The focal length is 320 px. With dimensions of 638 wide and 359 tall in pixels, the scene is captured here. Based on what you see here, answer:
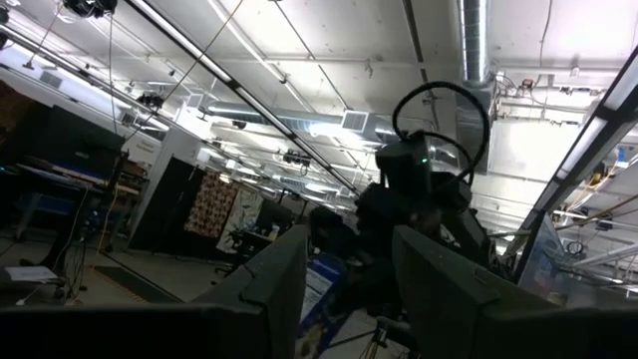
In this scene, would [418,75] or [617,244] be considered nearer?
[418,75]

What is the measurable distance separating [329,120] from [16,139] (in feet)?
9.371

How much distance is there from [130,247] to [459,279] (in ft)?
18.227

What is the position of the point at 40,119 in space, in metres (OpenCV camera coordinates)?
(-2.238, -0.505, 2.539)

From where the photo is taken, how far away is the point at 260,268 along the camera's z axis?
7.3 cm

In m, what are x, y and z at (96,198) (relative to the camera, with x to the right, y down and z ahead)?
(-2.047, 0.148, 2.901)

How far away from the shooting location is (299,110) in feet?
14.114

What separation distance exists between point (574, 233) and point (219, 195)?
17.732ft

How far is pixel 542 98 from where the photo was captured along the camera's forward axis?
2703 mm

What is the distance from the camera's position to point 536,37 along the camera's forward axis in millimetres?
2207

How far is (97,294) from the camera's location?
2947 mm

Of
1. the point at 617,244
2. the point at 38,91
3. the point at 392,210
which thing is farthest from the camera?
the point at 617,244

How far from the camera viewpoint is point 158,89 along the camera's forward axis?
4.784 metres

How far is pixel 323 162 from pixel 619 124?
12.183 ft

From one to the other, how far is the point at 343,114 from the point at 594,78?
2.327m

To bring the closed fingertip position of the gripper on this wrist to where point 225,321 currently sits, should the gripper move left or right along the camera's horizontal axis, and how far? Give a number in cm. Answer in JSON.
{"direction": "left", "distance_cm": 2.2}

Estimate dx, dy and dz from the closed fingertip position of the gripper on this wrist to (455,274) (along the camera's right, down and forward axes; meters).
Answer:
(0.019, 0.001, -0.040)

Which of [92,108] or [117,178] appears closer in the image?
[117,178]

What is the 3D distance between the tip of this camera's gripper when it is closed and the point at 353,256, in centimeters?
27.4

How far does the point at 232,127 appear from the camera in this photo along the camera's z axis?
523.2cm

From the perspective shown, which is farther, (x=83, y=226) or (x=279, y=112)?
(x=279, y=112)

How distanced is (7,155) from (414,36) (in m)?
3.293

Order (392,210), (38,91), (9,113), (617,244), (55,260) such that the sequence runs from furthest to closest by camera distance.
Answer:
(617,244)
(38,91)
(9,113)
(55,260)
(392,210)

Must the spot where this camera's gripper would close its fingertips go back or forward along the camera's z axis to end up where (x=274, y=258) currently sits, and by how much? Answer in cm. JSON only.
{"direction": "back", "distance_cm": 3.1}

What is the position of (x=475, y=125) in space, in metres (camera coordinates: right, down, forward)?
(1.340, -0.504, 2.816)

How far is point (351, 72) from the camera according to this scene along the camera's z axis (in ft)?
10.781

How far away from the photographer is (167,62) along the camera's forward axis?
4.014m
